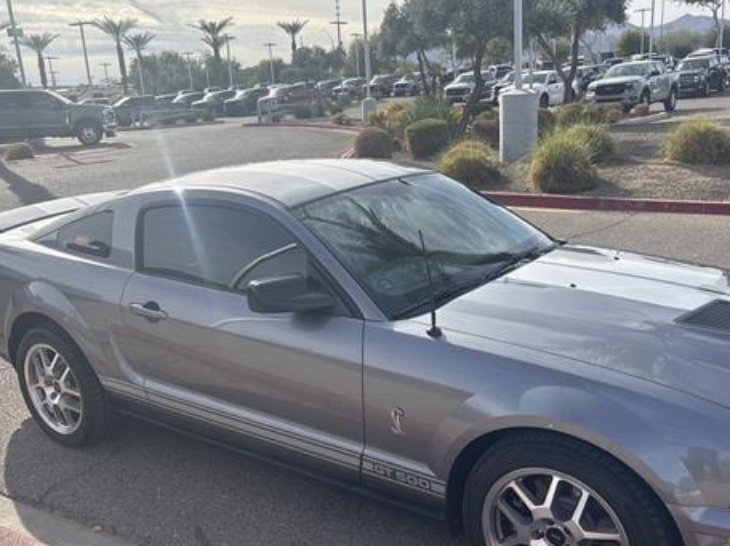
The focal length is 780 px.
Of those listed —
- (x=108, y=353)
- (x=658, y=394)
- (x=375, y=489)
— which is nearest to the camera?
(x=658, y=394)

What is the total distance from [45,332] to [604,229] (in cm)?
664

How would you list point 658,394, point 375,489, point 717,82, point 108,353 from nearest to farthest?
1. point 658,394
2. point 375,489
3. point 108,353
4. point 717,82

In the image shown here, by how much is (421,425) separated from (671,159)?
411 inches

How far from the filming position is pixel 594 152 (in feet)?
39.4

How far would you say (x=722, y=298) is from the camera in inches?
125

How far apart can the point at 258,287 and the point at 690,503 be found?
1685 mm

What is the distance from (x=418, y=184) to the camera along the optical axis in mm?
3974

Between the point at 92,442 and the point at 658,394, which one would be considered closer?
the point at 658,394

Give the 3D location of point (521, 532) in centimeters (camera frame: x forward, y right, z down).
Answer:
(269, 55, 91)

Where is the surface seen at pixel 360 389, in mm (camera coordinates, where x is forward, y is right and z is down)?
(2967, -15, 448)

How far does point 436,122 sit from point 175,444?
12459 mm

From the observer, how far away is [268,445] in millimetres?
3364

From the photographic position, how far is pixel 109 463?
13.5 ft

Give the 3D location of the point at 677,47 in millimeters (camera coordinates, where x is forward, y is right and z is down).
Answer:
(76471, 30390, -21879)

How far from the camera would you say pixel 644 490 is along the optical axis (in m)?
2.41

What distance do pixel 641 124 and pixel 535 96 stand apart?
7936 millimetres

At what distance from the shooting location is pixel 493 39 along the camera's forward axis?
69.5 feet

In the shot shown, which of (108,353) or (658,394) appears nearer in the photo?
(658,394)

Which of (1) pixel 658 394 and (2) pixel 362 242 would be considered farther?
(2) pixel 362 242

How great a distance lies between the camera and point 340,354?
119 inches

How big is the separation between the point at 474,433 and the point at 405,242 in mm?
1058

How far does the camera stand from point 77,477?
399 centimetres
